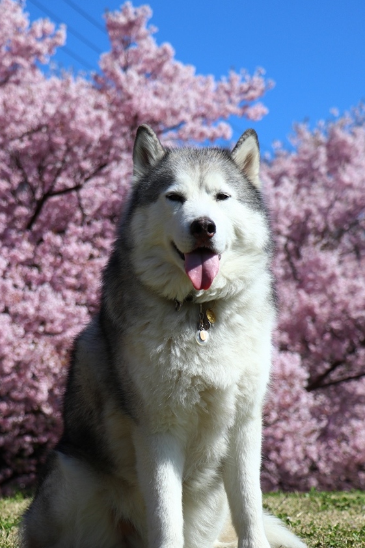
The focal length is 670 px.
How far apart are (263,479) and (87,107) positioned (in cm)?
585

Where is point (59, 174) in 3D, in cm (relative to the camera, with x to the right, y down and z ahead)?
(-157, -127, 851)

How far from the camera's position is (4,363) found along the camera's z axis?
23.5ft

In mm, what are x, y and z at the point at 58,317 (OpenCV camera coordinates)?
(-1397, 496, 7508)

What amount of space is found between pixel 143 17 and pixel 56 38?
1.35 m

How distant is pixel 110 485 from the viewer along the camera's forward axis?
335 cm

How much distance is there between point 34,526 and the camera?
11.3 ft

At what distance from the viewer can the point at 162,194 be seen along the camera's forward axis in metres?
3.25

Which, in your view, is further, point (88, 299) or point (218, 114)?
point (218, 114)

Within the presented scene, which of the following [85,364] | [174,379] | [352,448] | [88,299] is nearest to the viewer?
[174,379]

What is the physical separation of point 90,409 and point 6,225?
5.30 m

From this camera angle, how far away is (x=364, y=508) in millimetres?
5753

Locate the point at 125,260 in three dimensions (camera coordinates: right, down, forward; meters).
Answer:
(-0.29, -0.07, 3.37)

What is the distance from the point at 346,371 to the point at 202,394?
8.35m

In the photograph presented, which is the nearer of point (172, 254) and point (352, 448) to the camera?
point (172, 254)

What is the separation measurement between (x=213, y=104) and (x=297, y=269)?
9.54 ft

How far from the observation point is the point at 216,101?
10451 millimetres

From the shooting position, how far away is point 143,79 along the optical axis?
9.54m

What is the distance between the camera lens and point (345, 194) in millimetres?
11811

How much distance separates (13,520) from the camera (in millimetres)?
5094

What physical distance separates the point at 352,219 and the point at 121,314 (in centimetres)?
920

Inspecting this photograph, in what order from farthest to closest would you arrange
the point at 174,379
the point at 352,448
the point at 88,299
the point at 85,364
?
the point at 352,448 → the point at 88,299 → the point at 85,364 → the point at 174,379

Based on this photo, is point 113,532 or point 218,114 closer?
point 113,532
